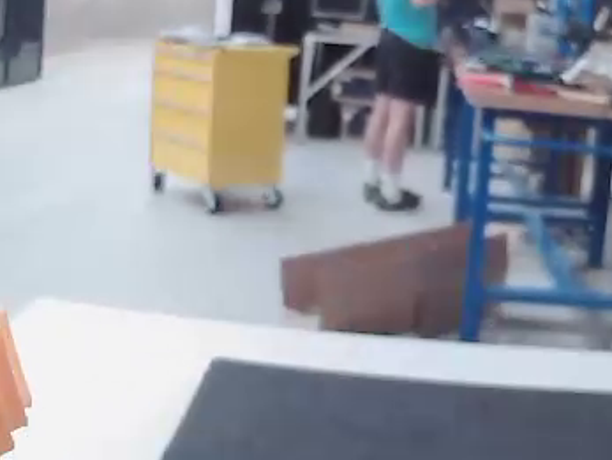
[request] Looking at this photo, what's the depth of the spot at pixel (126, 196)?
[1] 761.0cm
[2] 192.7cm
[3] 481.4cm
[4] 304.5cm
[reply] [3] 481.4cm
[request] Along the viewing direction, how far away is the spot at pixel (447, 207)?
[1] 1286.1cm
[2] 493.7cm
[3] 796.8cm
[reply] [2] 493.7cm
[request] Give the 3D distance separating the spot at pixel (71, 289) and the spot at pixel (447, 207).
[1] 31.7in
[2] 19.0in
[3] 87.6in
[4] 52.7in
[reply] [3] 87.6in
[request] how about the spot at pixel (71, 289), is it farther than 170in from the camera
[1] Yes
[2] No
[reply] [2] No
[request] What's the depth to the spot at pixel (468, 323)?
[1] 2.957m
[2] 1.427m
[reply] [1] 2.957m
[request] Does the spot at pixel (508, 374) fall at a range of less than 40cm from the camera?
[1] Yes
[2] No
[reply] [2] No
